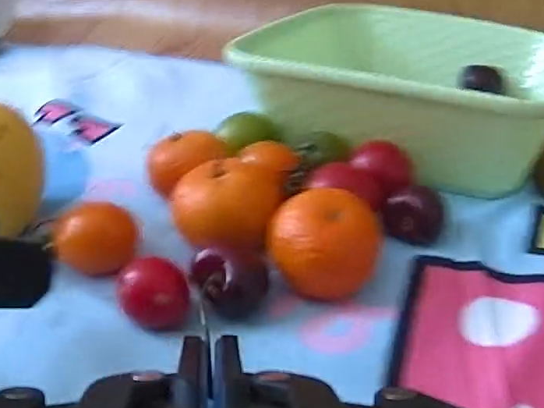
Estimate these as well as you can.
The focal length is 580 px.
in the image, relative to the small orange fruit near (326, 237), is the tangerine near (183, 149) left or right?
left
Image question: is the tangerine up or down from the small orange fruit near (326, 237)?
up
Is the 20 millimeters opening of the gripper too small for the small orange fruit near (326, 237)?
Yes
